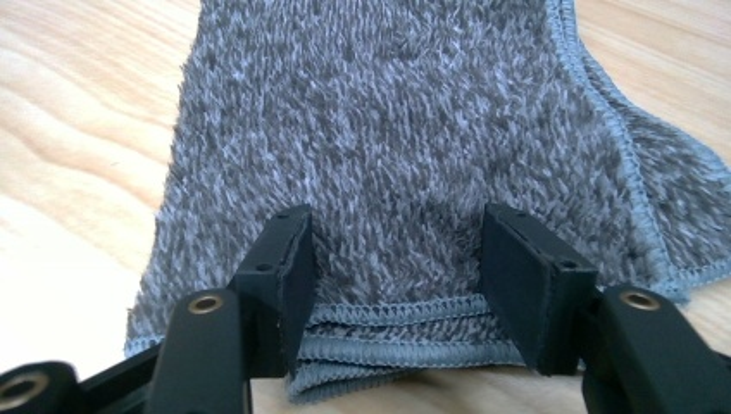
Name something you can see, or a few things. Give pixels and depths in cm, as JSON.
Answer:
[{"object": "cloth", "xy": [397, 130], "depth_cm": 11.7}]

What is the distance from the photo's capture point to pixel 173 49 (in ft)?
0.515

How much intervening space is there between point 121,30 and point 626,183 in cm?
20.0

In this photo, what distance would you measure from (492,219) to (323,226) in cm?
4.2

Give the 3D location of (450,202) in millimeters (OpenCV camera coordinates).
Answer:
(23, -1, 100)

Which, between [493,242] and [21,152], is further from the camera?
[21,152]

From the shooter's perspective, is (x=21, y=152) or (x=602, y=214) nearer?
(x=602, y=214)

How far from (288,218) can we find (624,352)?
6.9 cm

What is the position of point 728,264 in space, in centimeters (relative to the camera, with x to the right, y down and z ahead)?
(9.0, 1.4, 9.3)

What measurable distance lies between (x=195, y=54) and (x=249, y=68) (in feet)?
0.075

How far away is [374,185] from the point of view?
0.340ft

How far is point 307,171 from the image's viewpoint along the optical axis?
0.357ft

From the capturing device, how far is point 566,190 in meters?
0.104

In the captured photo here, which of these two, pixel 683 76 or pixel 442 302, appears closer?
pixel 442 302

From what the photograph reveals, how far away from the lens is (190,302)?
0.063 metres

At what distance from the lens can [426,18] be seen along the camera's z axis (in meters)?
0.149

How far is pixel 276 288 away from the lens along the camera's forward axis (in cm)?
6.6

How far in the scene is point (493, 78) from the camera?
13.1 centimetres
